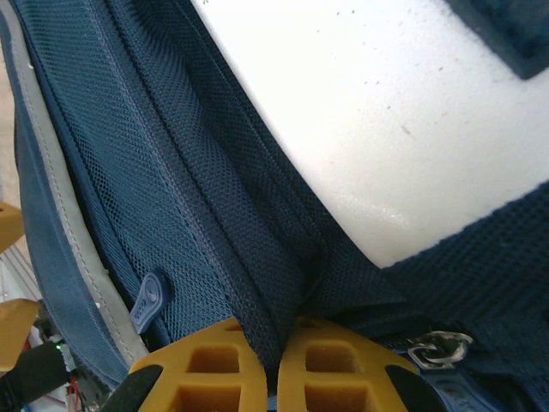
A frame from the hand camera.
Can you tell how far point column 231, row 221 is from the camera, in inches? 2.9 in.
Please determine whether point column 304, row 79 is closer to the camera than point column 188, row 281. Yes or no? yes
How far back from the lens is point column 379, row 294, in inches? Looks like 3.1 in.
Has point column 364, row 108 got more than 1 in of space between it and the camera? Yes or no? yes
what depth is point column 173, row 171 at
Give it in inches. Roughly 2.9 in from the viewpoint.
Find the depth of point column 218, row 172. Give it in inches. Around 3.0 in.
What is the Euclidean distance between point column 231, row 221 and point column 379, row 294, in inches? I get 1.5 in.
